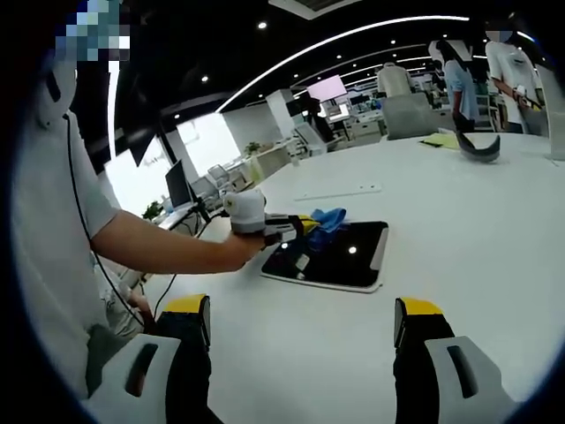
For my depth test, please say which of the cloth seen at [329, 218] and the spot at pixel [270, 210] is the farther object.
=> the spot at pixel [270, 210]
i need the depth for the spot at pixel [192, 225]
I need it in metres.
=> 1.214 m
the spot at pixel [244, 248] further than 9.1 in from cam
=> yep
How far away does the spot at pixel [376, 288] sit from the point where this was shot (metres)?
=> 0.223 m
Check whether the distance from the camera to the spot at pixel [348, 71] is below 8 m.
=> yep
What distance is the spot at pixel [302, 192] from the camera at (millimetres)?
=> 671 mm
